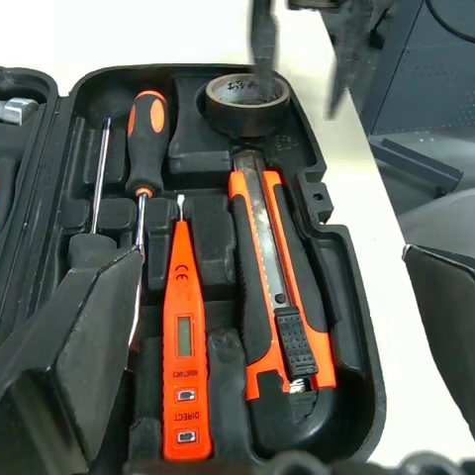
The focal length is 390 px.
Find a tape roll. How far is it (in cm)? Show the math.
Location: (237, 113)
Edges: (206, 105), (288, 105)
Size in pixels = 288 - 206 = 82 px
Actual size ≈ 4.9 cm
Depth = focal length × actual size / size in pixels = 390 × 4.9 / 82 = 23.3 cm
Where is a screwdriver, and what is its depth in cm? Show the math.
Location: (185, 368)
Edges: (163, 328), (204, 328)
Size in pixels = 204 - 163 = 41 px
Actual size ≈ 1.6 cm
Depth = focal length × actual size / size in pixels = 390 × 1.6 / 41 = 15.2 cm
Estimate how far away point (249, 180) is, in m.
0.21
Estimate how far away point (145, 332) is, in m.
0.17
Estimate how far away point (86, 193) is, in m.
0.21
